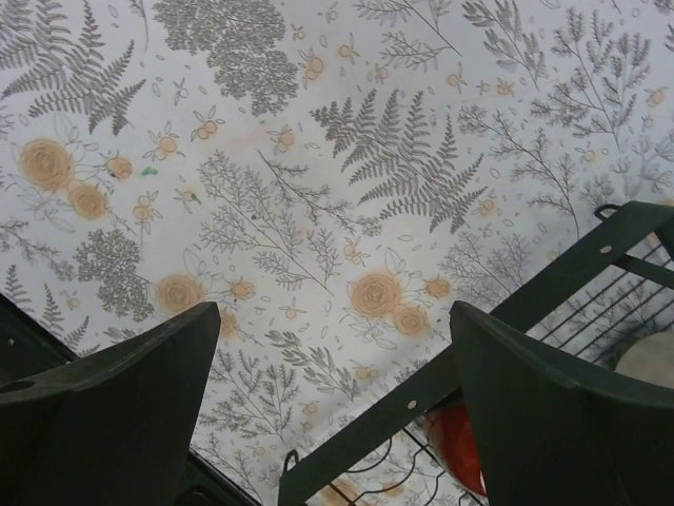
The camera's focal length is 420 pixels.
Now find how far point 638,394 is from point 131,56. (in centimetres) 36.3 centimeters
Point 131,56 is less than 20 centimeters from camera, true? nope
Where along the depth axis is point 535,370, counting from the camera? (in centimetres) 8.6 centimeters
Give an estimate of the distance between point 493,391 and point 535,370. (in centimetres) 2.6 centimeters
